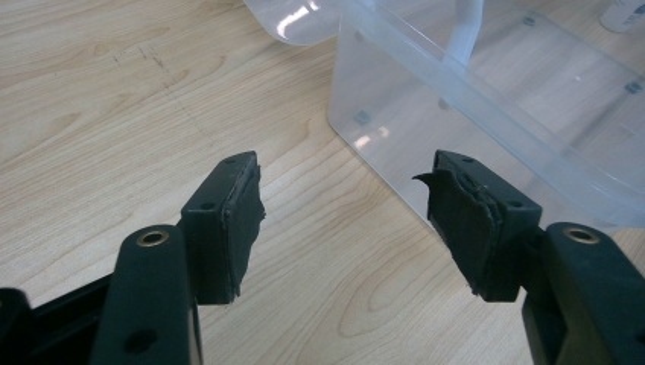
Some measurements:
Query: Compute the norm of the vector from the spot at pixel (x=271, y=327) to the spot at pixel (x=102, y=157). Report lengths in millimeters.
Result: 156
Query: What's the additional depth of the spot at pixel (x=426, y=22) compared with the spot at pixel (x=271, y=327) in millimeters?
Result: 159
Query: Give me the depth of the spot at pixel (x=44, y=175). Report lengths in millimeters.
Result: 205
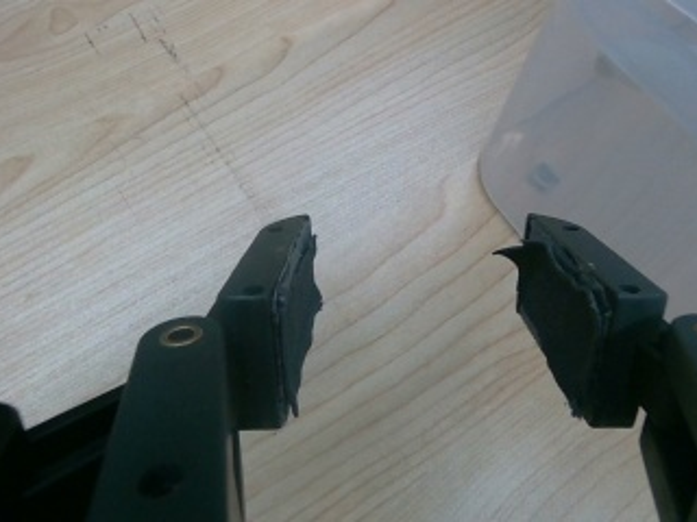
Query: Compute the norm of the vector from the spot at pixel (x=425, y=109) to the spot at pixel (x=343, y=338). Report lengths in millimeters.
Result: 106
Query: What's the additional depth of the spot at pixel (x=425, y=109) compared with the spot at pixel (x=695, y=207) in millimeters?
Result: 95
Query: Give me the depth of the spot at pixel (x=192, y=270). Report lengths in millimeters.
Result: 178
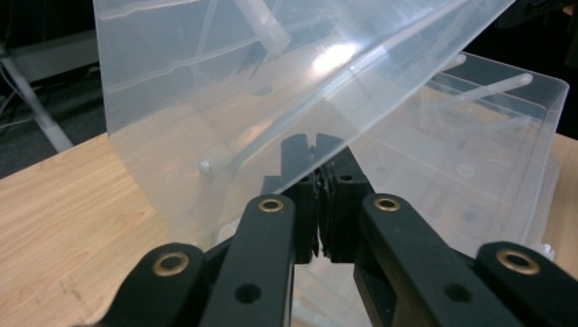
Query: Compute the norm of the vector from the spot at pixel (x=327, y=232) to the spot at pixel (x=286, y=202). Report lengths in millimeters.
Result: 19
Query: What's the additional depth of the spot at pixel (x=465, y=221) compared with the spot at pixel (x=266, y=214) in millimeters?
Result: 275
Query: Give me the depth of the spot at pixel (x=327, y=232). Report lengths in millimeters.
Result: 90
